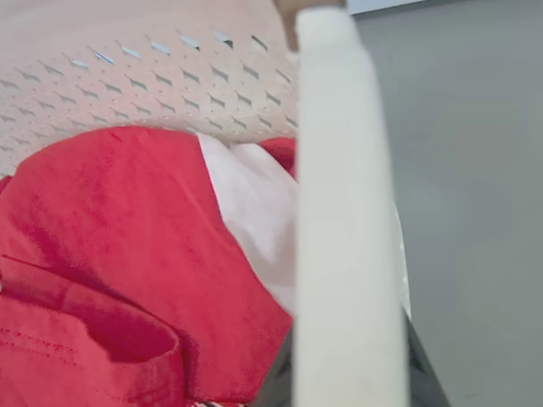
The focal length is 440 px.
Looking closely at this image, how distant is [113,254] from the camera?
0.17 metres

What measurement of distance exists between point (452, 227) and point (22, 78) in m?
0.17

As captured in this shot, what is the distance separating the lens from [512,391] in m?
0.15

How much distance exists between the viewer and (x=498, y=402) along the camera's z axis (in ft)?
0.51

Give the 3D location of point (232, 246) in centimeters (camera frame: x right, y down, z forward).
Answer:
(-1.3, 1.5, 15.5)

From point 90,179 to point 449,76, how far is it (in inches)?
6.24

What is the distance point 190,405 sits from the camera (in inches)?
5.94

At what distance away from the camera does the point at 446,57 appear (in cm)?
19.7

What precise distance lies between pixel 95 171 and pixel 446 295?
0.15 m

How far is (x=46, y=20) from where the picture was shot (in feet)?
0.48

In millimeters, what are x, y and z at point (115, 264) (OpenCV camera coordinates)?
(-57, 24, 172)

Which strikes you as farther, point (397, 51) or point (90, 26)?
point (397, 51)

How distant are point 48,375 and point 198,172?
0.295ft

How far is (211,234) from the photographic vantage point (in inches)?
6.19

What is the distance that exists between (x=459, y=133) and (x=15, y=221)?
0.619ft

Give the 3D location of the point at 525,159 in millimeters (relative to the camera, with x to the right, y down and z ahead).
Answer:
(106, -19, 169)

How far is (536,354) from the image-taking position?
15.1cm

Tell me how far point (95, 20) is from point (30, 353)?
118 millimetres

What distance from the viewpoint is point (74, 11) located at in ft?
0.46
